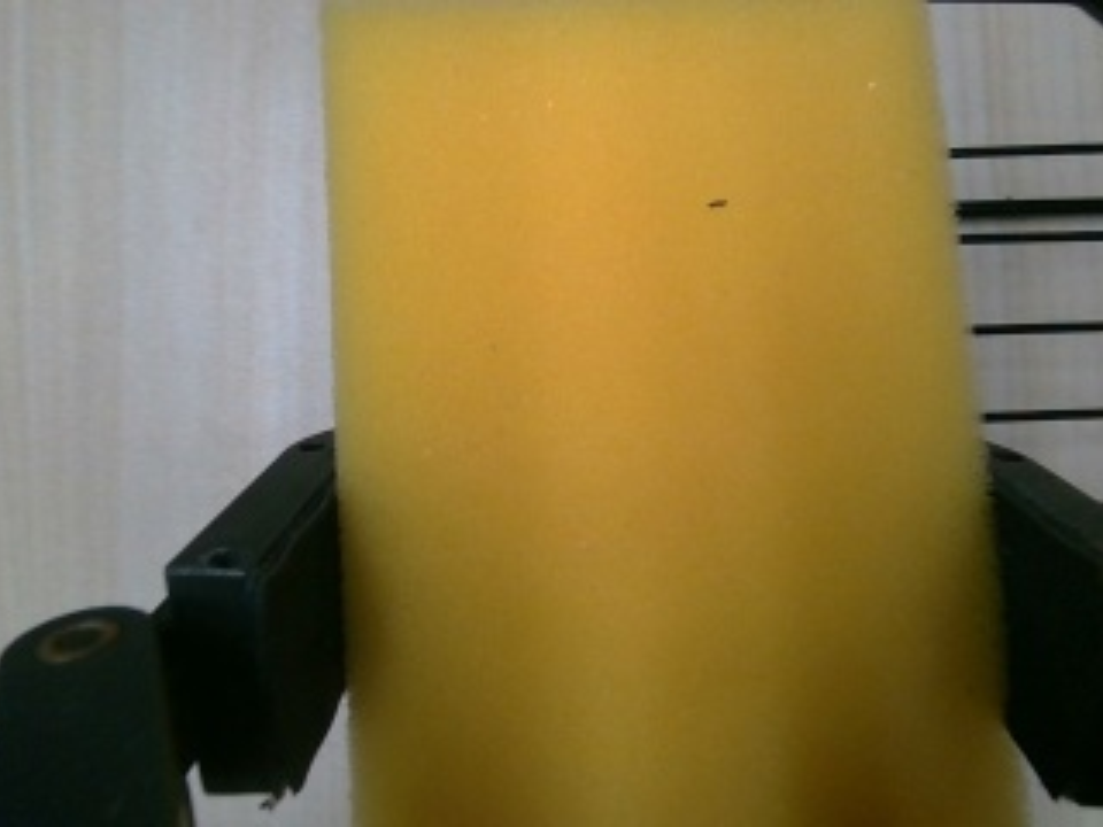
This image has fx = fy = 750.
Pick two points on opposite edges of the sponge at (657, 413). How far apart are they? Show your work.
True size: about 6.3 cm
Endpoints: (340, 424), (970, 404)
Apparent size = sqrt((970 - 340)^2 + (424 - 404)^2) = 630 px
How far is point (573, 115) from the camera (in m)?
0.068
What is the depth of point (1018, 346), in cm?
17.7
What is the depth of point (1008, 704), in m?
0.076
